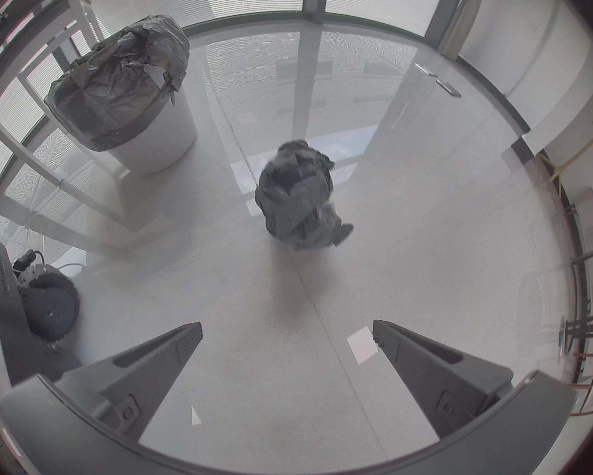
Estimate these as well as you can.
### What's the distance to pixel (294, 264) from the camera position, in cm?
27.3 centimeters from the camera.

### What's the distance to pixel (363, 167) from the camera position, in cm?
34.1 centimeters from the camera.

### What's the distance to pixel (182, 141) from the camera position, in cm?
27.6 centimeters from the camera.

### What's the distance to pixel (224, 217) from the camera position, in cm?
28.6 centimeters from the camera.

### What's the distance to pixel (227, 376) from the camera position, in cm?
21.3 centimeters from the camera.

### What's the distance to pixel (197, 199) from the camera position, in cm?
29.2 centimeters from the camera.

